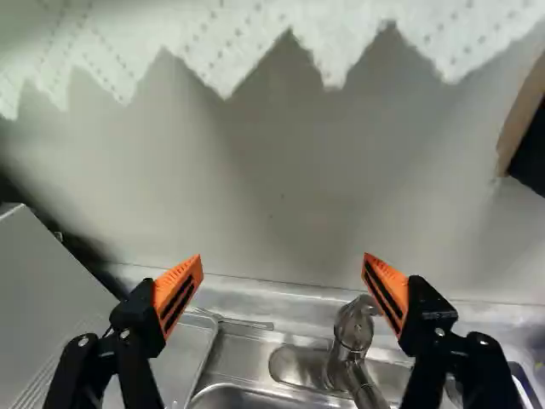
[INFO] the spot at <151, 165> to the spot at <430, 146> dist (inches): 13.9
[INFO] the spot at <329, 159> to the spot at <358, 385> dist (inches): 10.3
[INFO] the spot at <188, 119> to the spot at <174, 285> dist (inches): 7.7
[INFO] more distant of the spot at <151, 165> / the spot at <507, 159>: spot at <151, 165>
